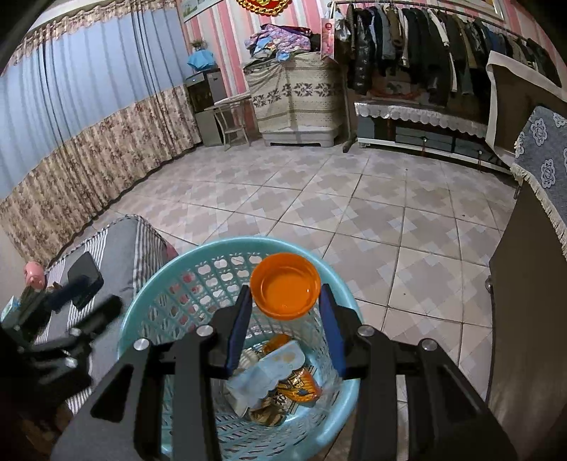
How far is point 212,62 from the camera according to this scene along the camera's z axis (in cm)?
198.1

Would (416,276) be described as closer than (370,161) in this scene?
Yes

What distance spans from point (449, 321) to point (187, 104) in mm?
3289

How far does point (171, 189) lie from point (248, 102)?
1319 millimetres

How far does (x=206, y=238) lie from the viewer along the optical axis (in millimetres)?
1114

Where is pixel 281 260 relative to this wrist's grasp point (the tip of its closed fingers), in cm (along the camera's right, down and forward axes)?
(-0.3, -2.0, 0.1)

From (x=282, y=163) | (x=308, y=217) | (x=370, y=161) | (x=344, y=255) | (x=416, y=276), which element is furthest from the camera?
(x=282, y=163)

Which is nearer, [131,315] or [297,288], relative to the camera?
[297,288]

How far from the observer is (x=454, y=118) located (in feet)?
3.62

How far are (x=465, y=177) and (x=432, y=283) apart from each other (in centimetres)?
107.2

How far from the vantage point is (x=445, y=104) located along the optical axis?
1.02 meters

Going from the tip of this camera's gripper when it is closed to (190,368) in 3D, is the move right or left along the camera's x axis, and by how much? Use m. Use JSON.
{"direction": "left", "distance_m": 0.030}

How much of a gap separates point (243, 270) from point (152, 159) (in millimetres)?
2718

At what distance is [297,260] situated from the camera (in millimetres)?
128

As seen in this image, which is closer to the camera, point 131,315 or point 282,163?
point 131,315

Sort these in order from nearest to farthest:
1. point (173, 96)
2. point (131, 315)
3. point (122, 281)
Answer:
point (131, 315) → point (122, 281) → point (173, 96)

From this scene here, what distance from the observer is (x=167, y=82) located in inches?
78.42

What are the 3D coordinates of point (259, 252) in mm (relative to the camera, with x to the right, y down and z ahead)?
(-29, 23, 255)

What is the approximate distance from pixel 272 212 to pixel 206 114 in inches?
79.11

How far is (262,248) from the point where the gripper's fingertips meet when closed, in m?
0.12

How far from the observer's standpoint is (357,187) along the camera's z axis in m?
1.24

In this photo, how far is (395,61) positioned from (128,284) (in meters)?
1.76

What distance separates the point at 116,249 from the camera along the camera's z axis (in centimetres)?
33.3

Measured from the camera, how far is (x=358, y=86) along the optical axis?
1.25 metres

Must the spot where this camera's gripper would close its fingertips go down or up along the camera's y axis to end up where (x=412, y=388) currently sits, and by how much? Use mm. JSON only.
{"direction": "down", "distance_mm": 19}

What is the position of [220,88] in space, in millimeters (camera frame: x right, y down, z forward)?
(-797, -1797, 2219)

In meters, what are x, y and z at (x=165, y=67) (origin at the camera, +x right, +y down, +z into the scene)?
(-1.519, -2.099, 1.862)
